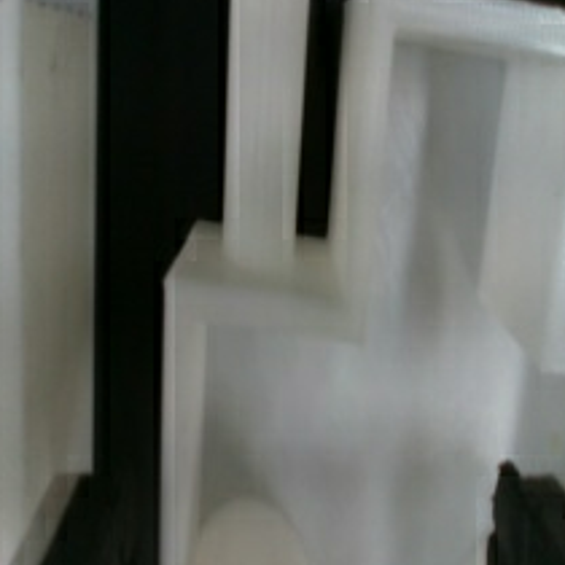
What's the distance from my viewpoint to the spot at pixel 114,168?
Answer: About 3.8 in
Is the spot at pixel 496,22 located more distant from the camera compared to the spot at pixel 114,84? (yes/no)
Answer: No
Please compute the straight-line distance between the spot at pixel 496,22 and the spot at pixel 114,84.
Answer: About 3.0 in
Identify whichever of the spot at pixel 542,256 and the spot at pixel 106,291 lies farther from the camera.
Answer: The spot at pixel 106,291
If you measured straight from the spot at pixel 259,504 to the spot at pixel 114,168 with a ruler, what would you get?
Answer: About 2.2 in
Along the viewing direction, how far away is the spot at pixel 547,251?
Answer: About 3.0 in
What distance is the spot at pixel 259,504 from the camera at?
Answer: About 4.2 in
